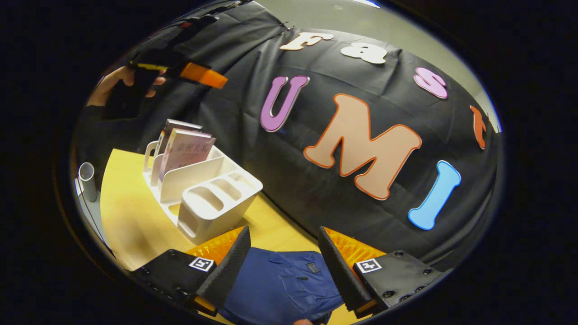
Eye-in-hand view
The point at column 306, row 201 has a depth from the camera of 23.5 inches.
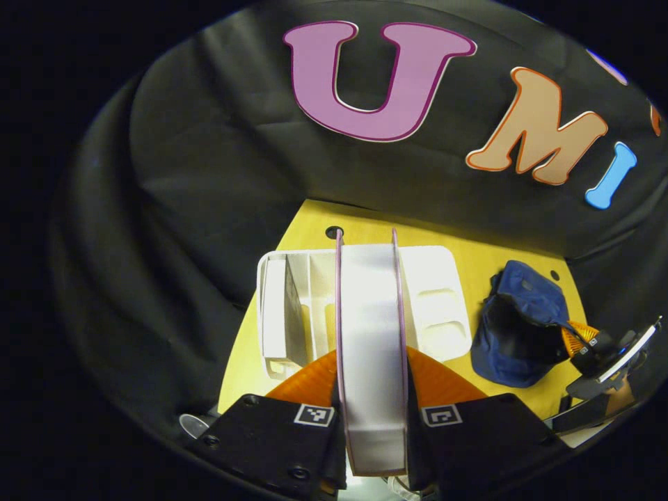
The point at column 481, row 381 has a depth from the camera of 14.3 inches.
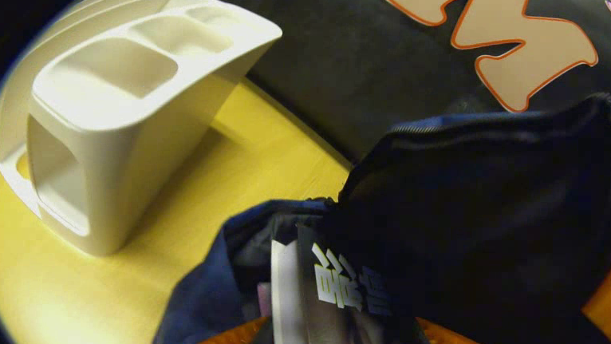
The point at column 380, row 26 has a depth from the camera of 12.2 inches.
